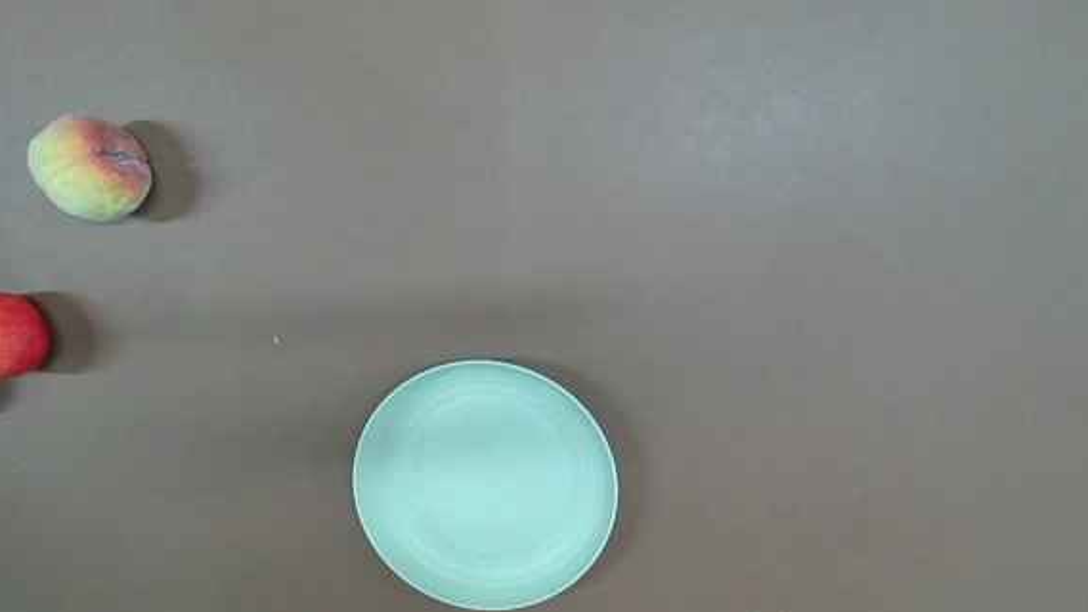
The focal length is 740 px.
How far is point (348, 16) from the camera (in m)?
0.565
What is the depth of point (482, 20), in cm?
56.0
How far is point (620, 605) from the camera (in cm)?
66.4
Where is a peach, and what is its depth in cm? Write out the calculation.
Position in the image: (87, 163)
Endpoints: (54, 203), (126, 132)
Span in pixels = √((126 - 54)² + (203 - 132)²) = 101 px
True span ≈ 7.5 cm
Depth = focal length × true span / span in pixels = 740 × 7.5 / 101 = 55.0 cm
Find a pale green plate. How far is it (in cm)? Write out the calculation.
Position in the image: (486, 469)
Endpoints: (354, 484), (616, 484)
Span in pixels = 616 - 354 = 262 px
True span ≈ 22.3 cm
Depth = focal length × true span / span in pixels = 740 × 22.3 / 262 = 63.0 cm
